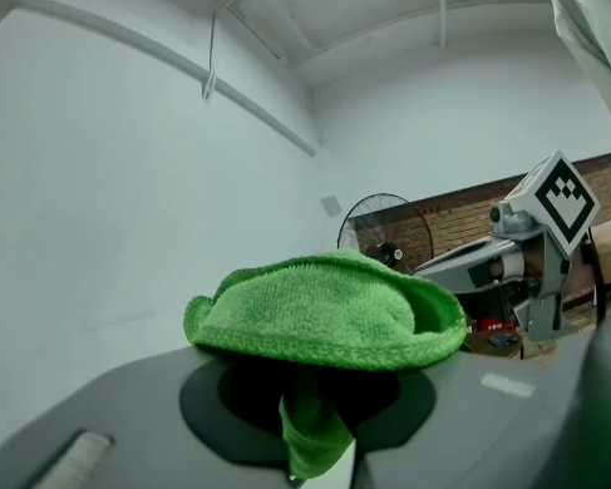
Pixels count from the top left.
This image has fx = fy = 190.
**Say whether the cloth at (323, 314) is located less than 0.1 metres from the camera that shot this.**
Yes

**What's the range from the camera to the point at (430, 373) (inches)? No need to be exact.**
Maybe 2 inches.

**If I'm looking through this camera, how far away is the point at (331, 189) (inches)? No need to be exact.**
I'd say 75 inches.

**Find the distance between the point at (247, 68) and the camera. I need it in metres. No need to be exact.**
I'd say 0.99 metres.

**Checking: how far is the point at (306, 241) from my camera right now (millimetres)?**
It's 1414 millimetres away.

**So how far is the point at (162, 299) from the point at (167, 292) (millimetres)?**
My estimate is 26 millimetres.

